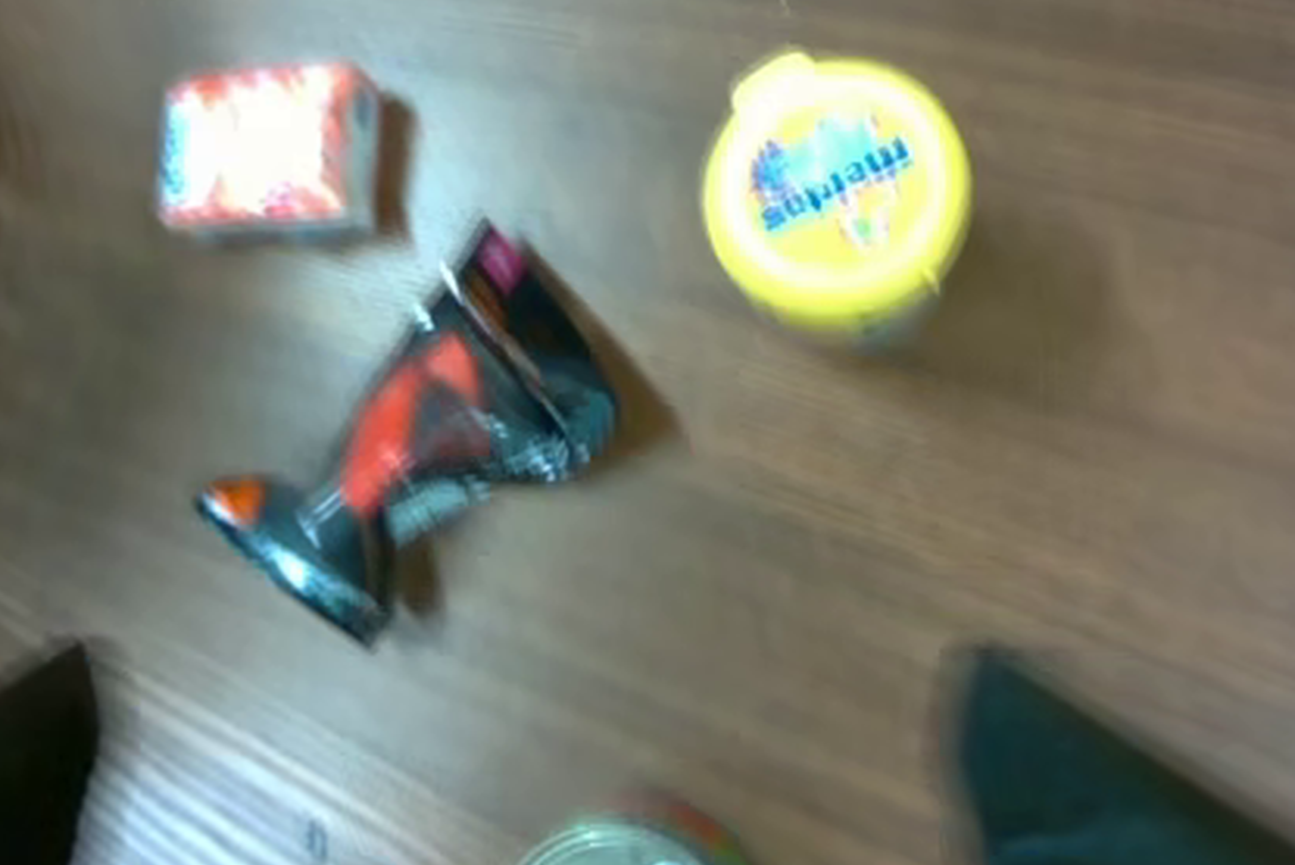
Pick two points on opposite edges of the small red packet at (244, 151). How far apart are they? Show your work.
Actual size: about 7.5 cm
Opposite edges: (160, 151), (376, 151)
Size in pixels = 376 - 160 = 216 px
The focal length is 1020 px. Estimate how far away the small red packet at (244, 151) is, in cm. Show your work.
Depth = focal length * actual size / size in pixels = 1020 * 7.5 / 216 = 35.4 cm
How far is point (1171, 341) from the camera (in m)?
0.27
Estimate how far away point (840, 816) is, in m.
0.28
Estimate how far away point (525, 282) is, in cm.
32.2
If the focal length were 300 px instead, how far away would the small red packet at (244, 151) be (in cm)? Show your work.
Depth = focal length * actual size / size in pixels = 300 * 7.5 / 216 = 10.4 cm
